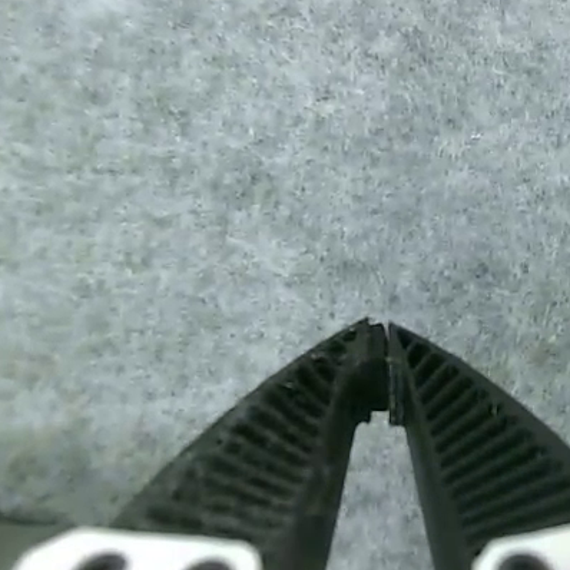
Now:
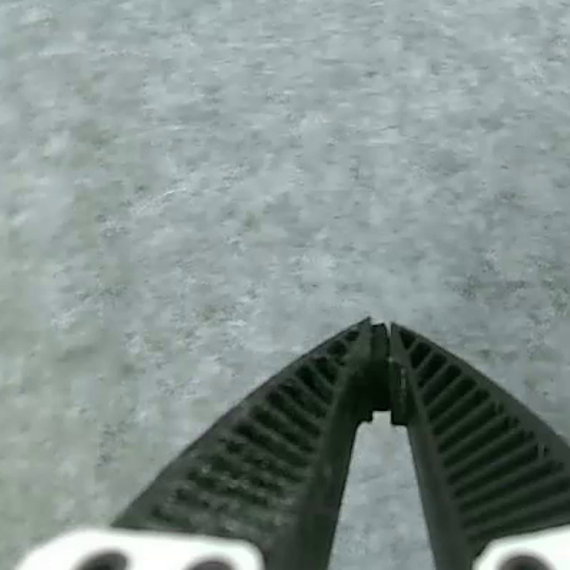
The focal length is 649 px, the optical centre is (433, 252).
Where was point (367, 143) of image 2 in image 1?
out of view
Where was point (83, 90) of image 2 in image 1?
out of view
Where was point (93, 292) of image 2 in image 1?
[377, 210]
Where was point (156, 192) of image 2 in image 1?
[463, 131]
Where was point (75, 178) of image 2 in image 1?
[389, 85]
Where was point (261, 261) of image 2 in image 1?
[541, 239]
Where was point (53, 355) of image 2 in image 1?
[322, 259]
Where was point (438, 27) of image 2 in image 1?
out of view
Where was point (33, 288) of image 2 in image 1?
[320, 183]
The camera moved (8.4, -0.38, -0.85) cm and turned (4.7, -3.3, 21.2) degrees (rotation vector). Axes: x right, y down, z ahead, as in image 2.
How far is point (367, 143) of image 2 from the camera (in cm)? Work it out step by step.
In image 1: out of view, so can't triangulate
Depth by eye ≈ 18.7 cm
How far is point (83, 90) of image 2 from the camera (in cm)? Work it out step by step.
In image 1: out of view, so can't triangulate
Depth by eye ≈ 18.5 cm
